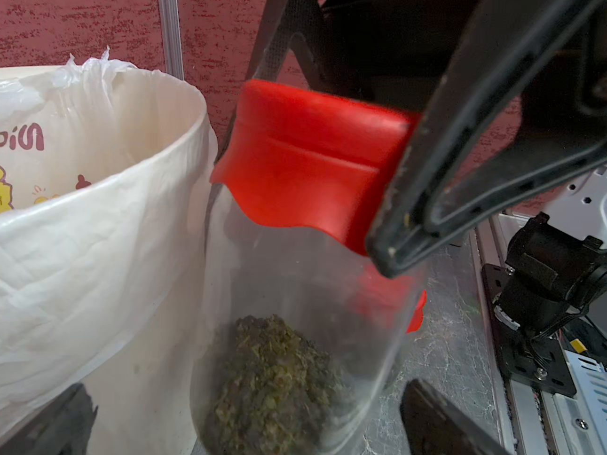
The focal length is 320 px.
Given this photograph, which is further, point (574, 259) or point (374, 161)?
point (574, 259)

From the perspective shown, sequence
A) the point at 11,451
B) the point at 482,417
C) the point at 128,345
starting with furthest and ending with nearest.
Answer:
the point at 482,417
the point at 128,345
the point at 11,451

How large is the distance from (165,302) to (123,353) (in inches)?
1.15

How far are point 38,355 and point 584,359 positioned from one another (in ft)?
1.93

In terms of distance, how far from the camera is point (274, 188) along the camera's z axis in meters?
0.07

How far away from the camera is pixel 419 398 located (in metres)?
0.09

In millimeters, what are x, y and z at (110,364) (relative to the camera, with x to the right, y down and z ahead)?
(-92, 61, 139)

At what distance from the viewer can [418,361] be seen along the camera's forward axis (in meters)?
0.43

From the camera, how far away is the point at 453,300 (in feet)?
1.72

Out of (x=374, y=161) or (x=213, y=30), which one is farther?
(x=213, y=30)

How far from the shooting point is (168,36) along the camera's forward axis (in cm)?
72.1

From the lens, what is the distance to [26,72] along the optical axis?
0.763 feet

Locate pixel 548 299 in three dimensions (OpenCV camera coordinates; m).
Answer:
(0.283, 0.078, 0.438)

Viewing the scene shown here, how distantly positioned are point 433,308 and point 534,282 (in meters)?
0.12

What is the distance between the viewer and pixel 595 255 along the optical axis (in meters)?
0.38

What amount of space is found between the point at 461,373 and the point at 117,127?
464 mm

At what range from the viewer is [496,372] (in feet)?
1.44
